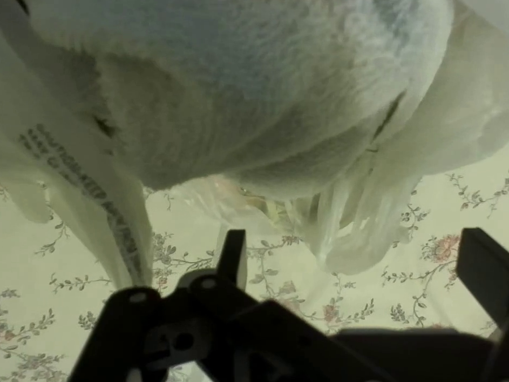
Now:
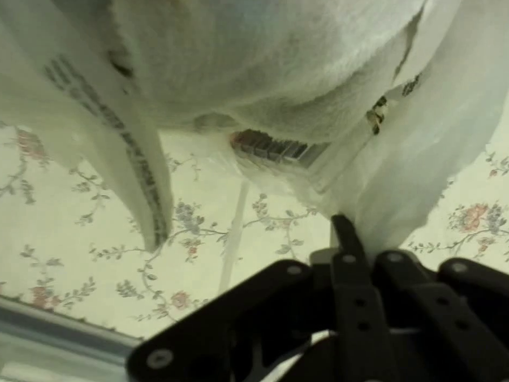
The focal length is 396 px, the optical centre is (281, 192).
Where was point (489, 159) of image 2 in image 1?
[461, 193]
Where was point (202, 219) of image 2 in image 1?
[173, 248]
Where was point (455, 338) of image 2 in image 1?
on the gripper
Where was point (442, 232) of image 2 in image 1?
[415, 262]
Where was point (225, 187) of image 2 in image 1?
[198, 216]
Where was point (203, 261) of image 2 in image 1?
hidden
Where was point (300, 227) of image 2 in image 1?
[274, 257]
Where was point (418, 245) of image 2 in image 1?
[391, 275]
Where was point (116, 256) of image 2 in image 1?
[79, 287]
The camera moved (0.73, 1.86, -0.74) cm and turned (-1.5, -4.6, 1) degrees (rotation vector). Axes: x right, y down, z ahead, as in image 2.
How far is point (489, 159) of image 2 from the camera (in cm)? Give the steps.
Match in image 1: (461, 193)
Lens distortion: small
Without the rotation = (461, 193) rotated by (1.5, 4.6, -1) degrees = (501, 179)
Shift in y = 179 − 159 = 20 px
Pixels from centre = 179 − 192 = -13 px
Depth = (focal length × move down − pixels from centre × move ahead) / shift = (396 × 1.86 − (-13) × (-0.74)) / 20 = (736.56 − 9.62) / 20 = 726.94 / 20 = 36.3 cm
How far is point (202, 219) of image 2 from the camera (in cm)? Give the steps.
Match in image 1: (173, 248)
Lens distortion: small
Without the rotation = (173, 248) rotated by (1.5, 4.6, -1) degrees = (208, 238)
Shift in y = 238 − 219 = 19 px
Pixels from centre = 238 − 192 = 46 px
Depth = (focal length × move down − pixels from centre × move ahead) / shift = (396 × 1.86 − 46 × (-0.74)) / 19 = (736.56 − (-34.04)) / 19 = 770.6 / 19 = 40.6 cm
